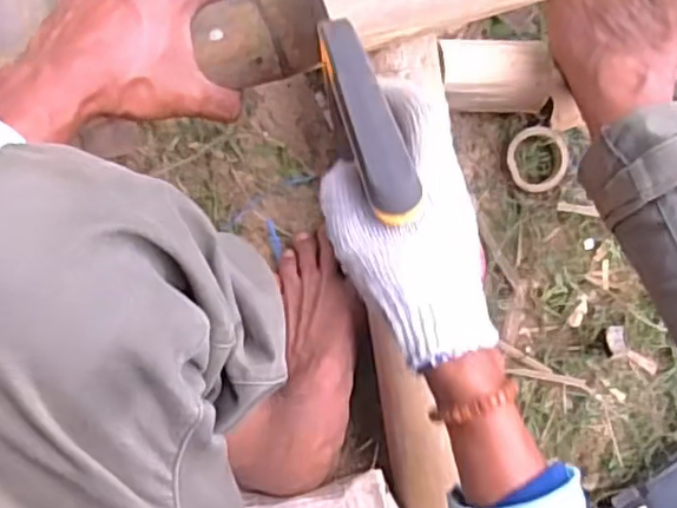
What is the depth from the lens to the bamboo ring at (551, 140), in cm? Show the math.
Opposite edges: (537, 124), (537, 194)
Physical size parallel to the image plane ≈ 6.9 cm
Apparent size = 194 - 124 = 70 px
Focal length ≈ 750 px
Depth = focal length * physical size / apparent size = 750 * 6.9 / 70 = 73.9 cm
